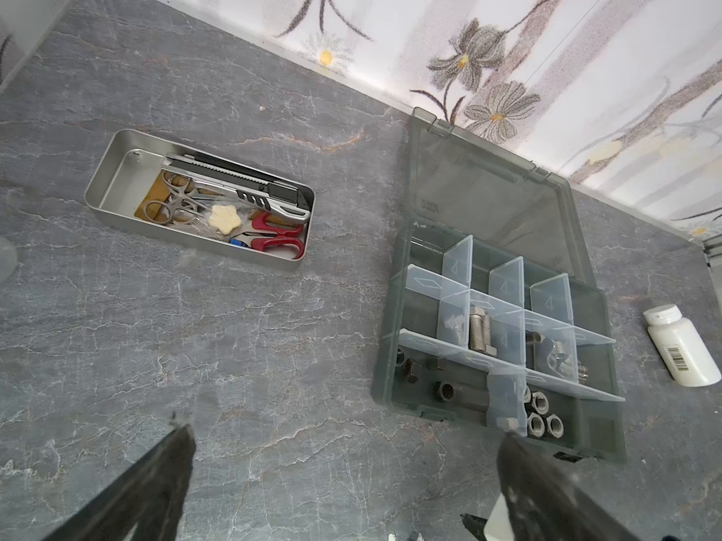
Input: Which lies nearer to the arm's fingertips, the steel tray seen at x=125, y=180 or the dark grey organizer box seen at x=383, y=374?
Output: the dark grey organizer box
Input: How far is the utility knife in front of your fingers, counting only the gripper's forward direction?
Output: ~25.1 centimetres
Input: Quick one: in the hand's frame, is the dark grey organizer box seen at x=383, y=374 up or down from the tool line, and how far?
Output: 12.5 centimetres down
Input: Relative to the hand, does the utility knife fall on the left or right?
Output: left
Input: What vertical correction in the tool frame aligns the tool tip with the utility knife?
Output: 1.7 centimetres up
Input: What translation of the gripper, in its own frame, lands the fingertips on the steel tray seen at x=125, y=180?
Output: 21.2 centimetres left, then 2.7 centimetres up, then 24.1 centimetres forward
